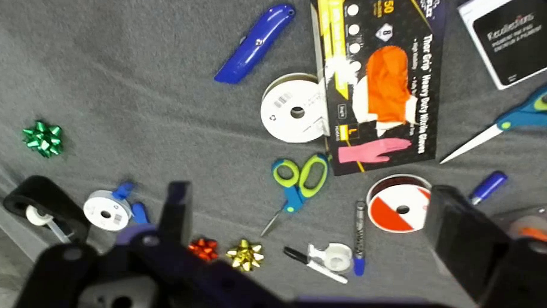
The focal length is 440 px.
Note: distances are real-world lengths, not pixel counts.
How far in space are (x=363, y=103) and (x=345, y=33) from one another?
0.091 meters

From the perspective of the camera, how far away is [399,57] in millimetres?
502

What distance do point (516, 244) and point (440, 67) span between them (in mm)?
431

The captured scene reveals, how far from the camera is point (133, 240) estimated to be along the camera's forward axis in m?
0.112

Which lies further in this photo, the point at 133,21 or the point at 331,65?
the point at 133,21

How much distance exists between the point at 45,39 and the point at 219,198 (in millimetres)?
364

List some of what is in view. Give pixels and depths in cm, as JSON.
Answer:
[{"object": "black glove box", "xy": [384, 67], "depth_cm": 50.7}, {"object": "white ribbon spool", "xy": [291, 110], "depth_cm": 61.6}]

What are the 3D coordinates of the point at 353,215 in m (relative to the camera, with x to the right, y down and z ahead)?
(0.130, 0.102, 0.744)

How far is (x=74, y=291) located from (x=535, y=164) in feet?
2.292

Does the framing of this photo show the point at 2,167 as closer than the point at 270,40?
No

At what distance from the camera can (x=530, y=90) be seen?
58.8 centimetres

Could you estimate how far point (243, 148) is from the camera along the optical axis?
678 millimetres

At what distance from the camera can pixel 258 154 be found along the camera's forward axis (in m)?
0.682

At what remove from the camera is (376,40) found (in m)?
0.489

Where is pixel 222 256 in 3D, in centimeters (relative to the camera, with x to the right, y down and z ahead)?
(-9.9, 19.7, 83.8)

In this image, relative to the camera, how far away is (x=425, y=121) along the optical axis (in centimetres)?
55.9

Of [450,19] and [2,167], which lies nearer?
[450,19]

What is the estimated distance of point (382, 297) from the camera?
87.2 cm
